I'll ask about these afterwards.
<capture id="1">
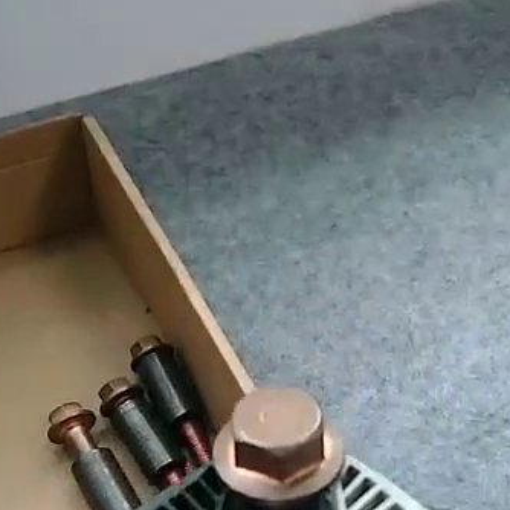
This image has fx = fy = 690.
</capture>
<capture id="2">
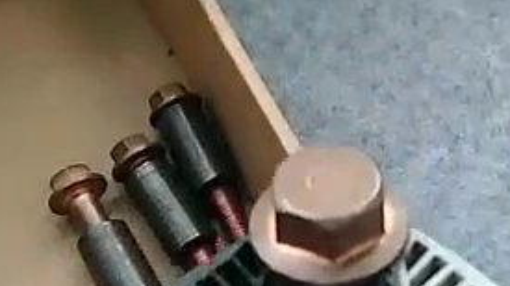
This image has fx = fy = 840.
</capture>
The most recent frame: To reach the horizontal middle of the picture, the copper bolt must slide right.
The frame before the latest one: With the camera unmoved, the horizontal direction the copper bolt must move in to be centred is right.
